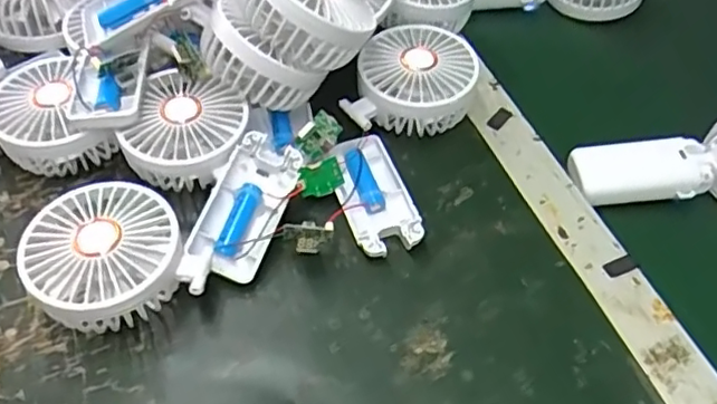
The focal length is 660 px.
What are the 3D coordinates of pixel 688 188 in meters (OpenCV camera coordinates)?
(0.234, -0.010, 0.468)

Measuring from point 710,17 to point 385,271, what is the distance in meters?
0.400

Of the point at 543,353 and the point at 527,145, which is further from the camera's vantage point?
the point at 527,145

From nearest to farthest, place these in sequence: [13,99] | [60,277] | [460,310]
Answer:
[60,277] → [460,310] → [13,99]

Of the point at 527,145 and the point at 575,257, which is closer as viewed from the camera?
the point at 575,257

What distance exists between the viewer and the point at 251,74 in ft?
1.424

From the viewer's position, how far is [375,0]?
487 mm

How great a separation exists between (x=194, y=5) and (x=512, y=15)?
331 millimetres

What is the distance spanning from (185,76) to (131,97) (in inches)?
1.74

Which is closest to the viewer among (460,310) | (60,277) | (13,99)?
(60,277)

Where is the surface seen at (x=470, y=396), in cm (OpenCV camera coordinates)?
(6.3, 10.9, 36.7)

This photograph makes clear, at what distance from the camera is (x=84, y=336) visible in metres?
0.384

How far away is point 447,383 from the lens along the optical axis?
0.374 meters

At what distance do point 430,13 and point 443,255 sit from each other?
0.686ft

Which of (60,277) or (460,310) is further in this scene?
(460,310)

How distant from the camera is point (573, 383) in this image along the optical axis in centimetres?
37.6

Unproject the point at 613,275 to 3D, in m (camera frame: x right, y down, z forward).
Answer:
(0.162, 0.046, 0.419)

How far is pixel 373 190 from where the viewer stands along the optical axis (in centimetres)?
44.4

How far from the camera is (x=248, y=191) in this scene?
0.419m

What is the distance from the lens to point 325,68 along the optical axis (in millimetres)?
441

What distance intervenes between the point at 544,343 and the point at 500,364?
0.104 ft

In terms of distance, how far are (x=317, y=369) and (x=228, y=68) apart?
0.205 metres

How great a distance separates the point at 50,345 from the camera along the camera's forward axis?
38.2 cm
